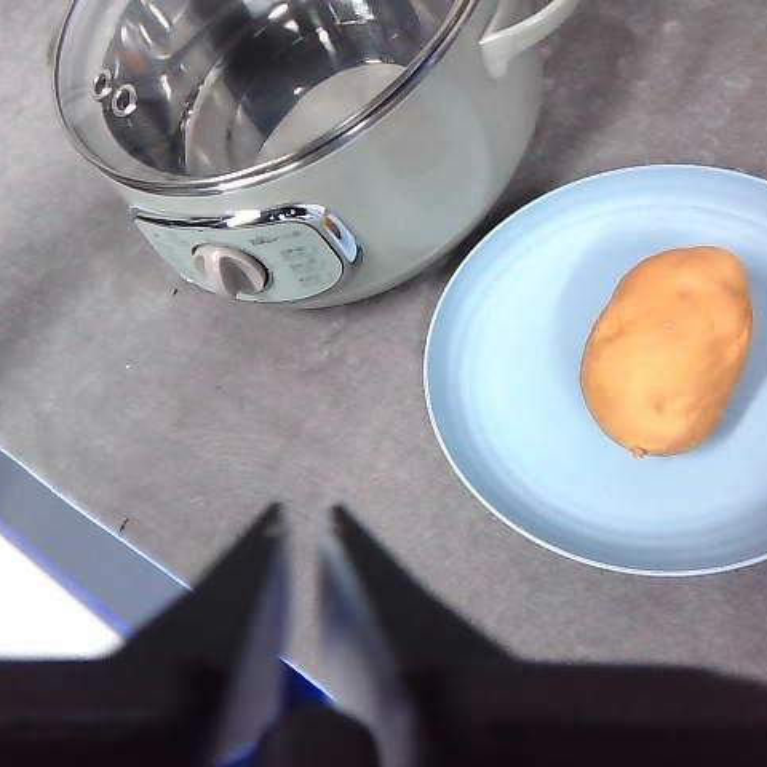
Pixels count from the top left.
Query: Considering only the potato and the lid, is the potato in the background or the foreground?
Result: The foreground
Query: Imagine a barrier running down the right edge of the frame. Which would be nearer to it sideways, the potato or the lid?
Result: The potato
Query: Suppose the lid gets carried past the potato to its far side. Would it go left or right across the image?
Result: Right
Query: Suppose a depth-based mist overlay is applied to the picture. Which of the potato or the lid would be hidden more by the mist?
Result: The lid
